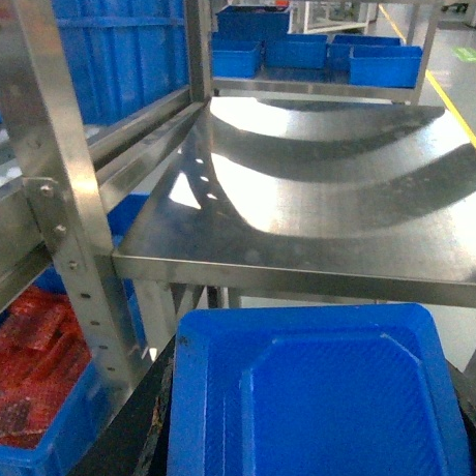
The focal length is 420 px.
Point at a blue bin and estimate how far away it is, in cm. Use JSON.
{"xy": [316, 406], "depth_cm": 6.8}
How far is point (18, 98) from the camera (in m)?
0.356
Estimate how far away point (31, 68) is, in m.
0.339
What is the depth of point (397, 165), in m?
0.724
